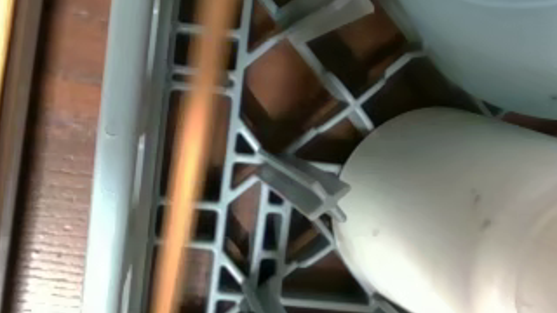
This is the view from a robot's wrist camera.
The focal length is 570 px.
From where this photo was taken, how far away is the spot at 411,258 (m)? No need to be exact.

0.17

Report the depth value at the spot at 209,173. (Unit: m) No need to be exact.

0.22

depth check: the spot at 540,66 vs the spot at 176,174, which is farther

spot at 176,174

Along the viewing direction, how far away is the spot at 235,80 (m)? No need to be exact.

0.22

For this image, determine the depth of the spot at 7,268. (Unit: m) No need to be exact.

0.22

